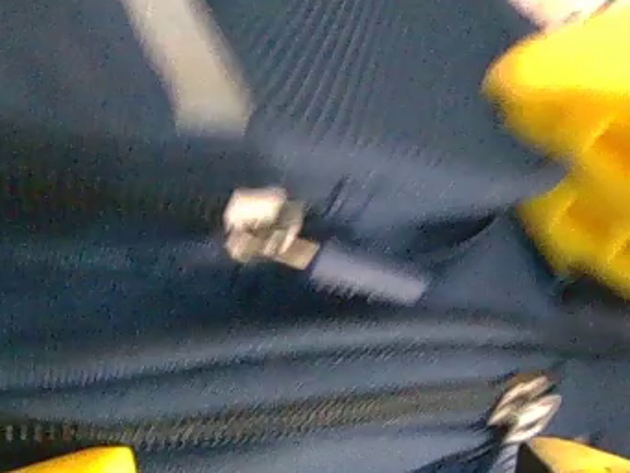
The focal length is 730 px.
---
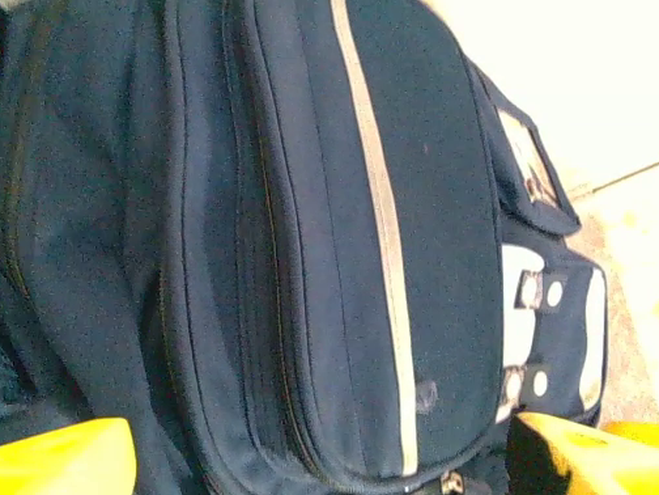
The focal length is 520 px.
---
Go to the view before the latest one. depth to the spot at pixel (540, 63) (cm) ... 13.6
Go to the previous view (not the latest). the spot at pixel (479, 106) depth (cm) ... 12.9
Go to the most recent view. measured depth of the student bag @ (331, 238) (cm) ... 18.8
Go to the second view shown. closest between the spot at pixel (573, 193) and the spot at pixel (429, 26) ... spot at pixel (429, 26)
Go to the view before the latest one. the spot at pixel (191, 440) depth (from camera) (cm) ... 9.9
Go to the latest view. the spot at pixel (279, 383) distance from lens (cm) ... 17.0
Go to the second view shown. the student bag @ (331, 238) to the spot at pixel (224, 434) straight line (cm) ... 7.6
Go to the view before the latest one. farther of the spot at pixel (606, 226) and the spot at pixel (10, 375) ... spot at pixel (606, 226)
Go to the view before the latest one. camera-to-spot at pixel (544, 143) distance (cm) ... 13.7
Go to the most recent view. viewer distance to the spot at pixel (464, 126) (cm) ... 27.6
